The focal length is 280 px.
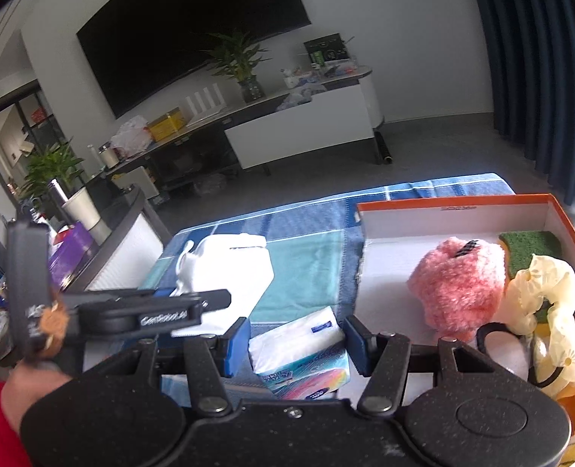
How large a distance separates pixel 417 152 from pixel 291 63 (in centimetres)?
79.1

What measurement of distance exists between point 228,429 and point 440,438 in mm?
43

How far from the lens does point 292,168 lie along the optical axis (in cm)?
152.9

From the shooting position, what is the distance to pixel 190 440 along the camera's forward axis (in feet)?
0.136

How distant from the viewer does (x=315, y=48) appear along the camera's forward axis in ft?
3.903

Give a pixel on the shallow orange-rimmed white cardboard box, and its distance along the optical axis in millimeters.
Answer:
(455, 217), 259 millimeters

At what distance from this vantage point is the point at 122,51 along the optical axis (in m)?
1.258

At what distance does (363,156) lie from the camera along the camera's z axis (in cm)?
136.0

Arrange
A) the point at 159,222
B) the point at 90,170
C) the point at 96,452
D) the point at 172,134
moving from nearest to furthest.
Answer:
the point at 96,452 → the point at 159,222 → the point at 172,134 → the point at 90,170

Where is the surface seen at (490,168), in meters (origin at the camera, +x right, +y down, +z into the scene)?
(0.854, -0.292, 0.943)

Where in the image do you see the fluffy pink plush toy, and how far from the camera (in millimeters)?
(459,285), 164 millimeters

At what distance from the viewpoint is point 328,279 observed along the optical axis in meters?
0.295

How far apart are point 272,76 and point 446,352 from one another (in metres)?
1.566

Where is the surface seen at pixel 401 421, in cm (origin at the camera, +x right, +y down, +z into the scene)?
(2.4, 4.0, 4.6)

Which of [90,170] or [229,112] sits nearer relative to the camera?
[229,112]

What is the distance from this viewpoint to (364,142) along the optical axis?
1470 mm

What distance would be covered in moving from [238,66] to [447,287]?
1.360 meters

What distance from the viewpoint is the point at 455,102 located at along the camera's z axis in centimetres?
126.6

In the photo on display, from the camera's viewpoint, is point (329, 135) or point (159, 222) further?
point (329, 135)
